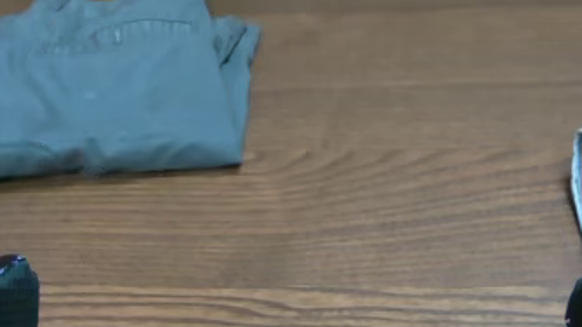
<question>If we only count the gripper's forward direction, how far is the fabric @ 94,87 from the fingertips?
[A] 45.6 centimetres [B] 22.8 centimetres [C] 16.1 centimetres [D] 32.2 centimetres</question>
<answer>D</answer>
<question>Left or right of the gripper: the fabric @ 94,87?
[A] right [B] left</question>
<answer>B</answer>
